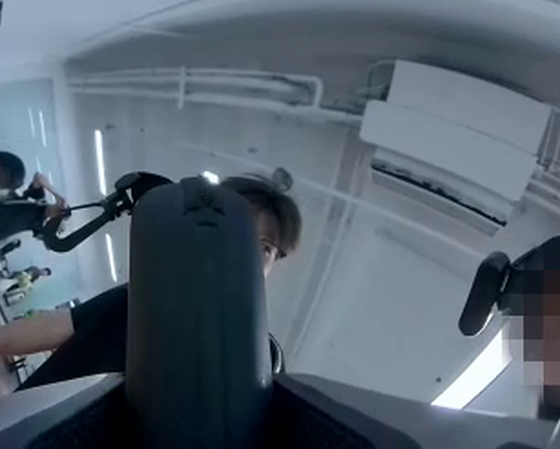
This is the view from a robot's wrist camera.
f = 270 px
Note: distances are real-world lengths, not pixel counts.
Going straight from point (161, 8) to point (405, 313) covers two hundred ninety-eight centimetres.
From the viewpoint of this photo, point (161, 8) is one hundred thirty-seven centimetres away.
Point (66, 433) lies at a distance from point (300, 285) of about three hundred eleven centimetres.
Between point (405, 313) and point (300, 285), the one that comes first in depth is point (405, 313).
